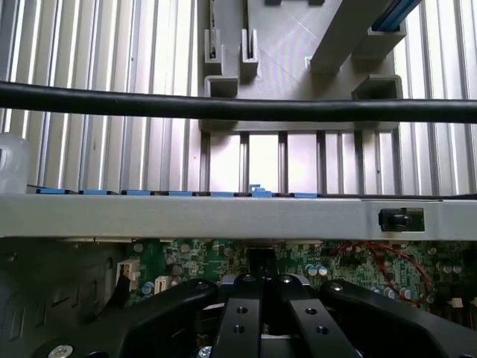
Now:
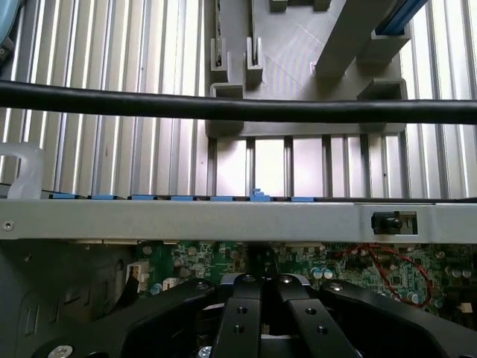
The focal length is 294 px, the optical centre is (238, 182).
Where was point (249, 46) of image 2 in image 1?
[244, 38]
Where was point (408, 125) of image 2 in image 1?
[401, 123]
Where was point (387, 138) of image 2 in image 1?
[381, 135]
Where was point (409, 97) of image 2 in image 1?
[404, 94]
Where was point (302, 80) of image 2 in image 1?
[298, 75]
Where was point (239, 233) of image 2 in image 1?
[244, 230]
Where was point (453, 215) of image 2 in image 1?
[460, 212]
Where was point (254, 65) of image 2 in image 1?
[249, 58]
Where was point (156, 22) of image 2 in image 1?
[147, 11]
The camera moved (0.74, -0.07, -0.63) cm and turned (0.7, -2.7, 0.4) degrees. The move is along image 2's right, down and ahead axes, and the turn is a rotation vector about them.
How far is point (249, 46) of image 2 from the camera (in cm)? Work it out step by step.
Same point in image 1: (244, 38)
Lens distortion: small
Without the rotation = (244, 38) rotated by (-0.7, 2.7, -0.4) degrees = (257, 42)
Shift in x = 257 − 249 = 8 px, too small to triangulate
Depth ≈ 28.9 cm
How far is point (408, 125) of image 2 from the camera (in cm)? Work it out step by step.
Same point in image 1: (401, 123)
Lens distortion: small
Without the rotation = (401, 123) rotated by (-0.7, 2.7, -0.4) degrees = (419, 124)
Shift in x = 419 − 408 = 11 px
Pixels from centre = 419 − 238 = 181 px
Depth = (focal length × move right − pixels from centre × move ahead) / shift = (294 × 0.74 − 181 × (-0.63)) / 11 = (217.56 − (-114.03)) / 11 = 331.59 / 11 = 30.1 cm
